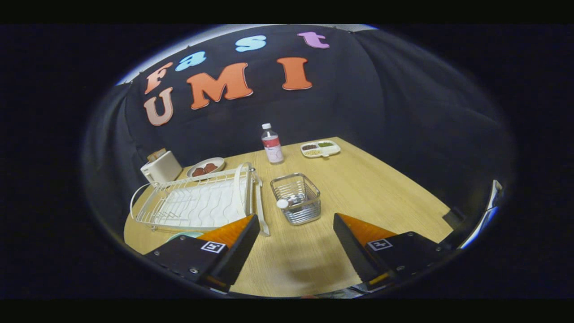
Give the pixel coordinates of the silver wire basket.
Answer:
(296, 198)

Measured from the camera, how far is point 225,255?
0.230 ft

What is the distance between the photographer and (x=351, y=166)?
1.501 feet

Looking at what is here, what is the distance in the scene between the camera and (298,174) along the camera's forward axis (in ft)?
1.037

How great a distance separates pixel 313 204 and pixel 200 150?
73.0 cm

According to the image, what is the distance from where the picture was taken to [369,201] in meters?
0.300

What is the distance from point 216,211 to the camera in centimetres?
33.8

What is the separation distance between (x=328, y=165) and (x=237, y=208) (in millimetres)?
360

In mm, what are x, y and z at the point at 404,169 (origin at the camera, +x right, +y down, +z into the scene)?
(695, 14, 708)

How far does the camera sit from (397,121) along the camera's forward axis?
638 millimetres

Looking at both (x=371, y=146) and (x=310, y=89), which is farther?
(x=371, y=146)

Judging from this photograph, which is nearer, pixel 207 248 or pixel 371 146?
pixel 207 248

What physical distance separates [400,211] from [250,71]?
835 millimetres

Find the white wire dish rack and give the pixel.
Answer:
(197, 202)

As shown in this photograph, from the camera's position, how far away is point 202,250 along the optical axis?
65 mm

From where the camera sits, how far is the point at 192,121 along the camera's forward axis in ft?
2.042

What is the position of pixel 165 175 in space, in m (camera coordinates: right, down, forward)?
(-0.582, 0.044, 0.490)

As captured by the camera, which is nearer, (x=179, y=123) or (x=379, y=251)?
(x=379, y=251)

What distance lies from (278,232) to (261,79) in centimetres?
71.1
